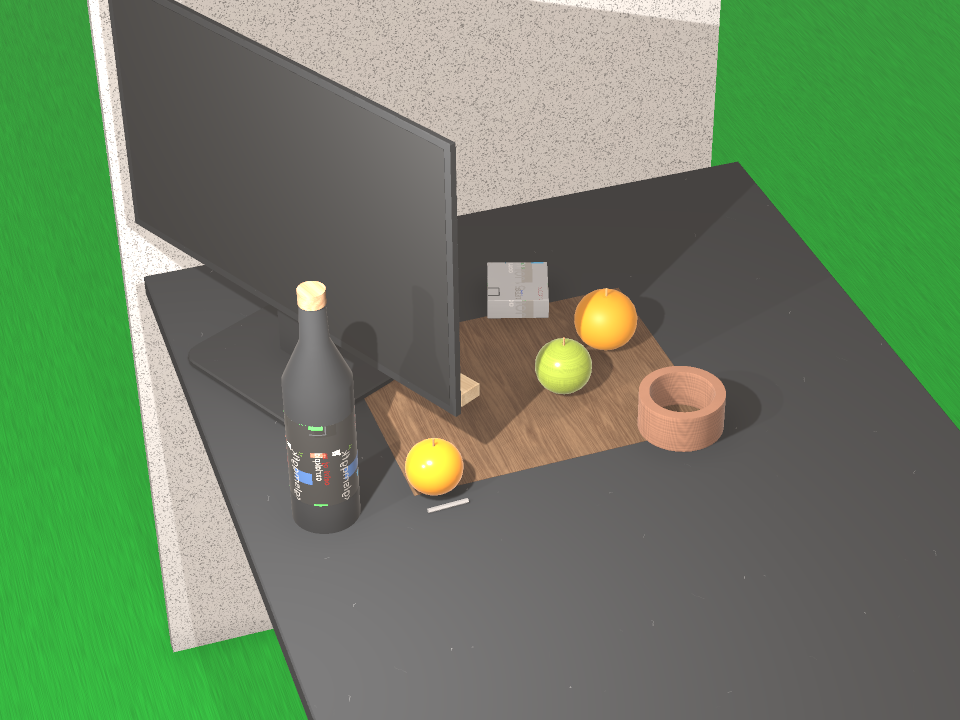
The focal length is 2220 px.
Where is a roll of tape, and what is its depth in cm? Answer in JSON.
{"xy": [681, 424], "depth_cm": 251.9}
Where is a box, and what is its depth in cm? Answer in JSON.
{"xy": [517, 290], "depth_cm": 275.6}
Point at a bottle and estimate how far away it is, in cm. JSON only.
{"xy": [320, 423], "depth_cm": 234.4}
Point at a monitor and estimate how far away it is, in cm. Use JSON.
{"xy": [291, 204], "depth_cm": 251.6}
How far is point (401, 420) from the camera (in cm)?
259.5
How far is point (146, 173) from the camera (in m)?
2.72
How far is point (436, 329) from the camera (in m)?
2.42
